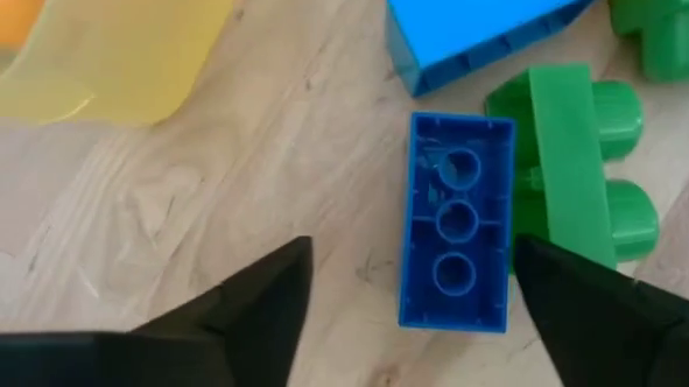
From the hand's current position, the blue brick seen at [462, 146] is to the right.
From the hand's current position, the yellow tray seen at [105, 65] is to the left.
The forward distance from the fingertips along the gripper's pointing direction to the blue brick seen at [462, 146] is 1.4 centimetres.
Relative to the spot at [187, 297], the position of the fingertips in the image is higher.
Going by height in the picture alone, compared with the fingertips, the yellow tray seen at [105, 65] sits higher.
